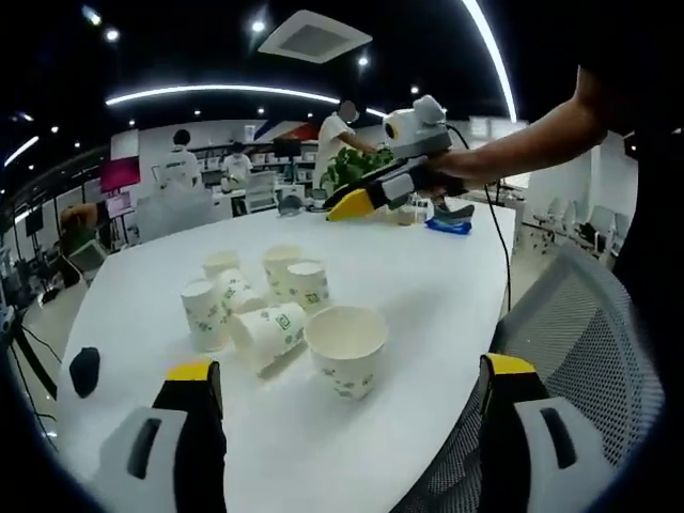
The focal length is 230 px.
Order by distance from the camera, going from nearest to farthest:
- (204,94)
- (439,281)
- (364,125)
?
(439,281), (204,94), (364,125)

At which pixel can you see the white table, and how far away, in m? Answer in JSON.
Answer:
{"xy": [429, 278], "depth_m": 0.448}

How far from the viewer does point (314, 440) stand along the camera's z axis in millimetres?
154

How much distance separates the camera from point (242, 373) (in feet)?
0.73

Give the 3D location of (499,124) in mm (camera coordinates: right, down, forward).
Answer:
(3668, -3152, 3806)

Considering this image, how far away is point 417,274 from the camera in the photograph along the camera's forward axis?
469mm

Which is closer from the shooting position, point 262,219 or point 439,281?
point 439,281

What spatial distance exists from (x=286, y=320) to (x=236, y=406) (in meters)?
0.12

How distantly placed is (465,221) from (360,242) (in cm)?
40.5

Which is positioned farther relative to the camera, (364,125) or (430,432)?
(364,125)

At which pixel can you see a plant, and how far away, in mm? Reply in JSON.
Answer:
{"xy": [353, 165], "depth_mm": 788}

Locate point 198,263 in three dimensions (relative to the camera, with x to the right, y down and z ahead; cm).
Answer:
(-41.3, 2.1, 53.0)

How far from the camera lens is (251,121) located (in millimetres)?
4784

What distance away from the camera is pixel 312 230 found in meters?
0.80

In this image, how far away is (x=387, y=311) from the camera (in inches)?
13.74

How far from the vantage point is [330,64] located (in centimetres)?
286.4

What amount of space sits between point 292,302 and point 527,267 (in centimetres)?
311.6

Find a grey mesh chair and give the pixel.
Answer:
(583, 331)

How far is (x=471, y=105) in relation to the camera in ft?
12.89

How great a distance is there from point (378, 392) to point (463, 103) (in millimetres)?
5650
